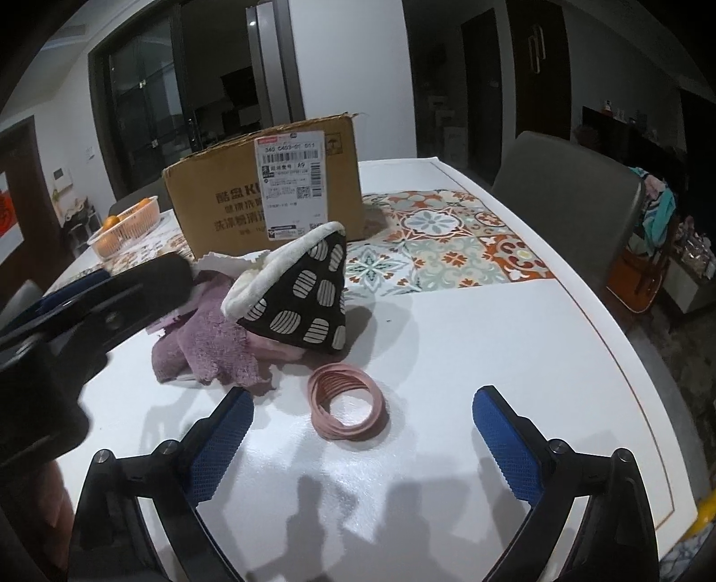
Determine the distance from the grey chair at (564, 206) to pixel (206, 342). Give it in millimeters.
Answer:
477 mm
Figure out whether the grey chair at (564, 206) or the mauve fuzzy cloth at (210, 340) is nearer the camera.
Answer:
the mauve fuzzy cloth
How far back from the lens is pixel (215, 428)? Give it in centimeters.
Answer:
7.7 cm
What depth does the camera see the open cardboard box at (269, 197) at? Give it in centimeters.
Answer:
27.9 cm
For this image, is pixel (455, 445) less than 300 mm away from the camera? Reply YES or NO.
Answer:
YES
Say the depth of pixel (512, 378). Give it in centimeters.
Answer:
17.0 cm
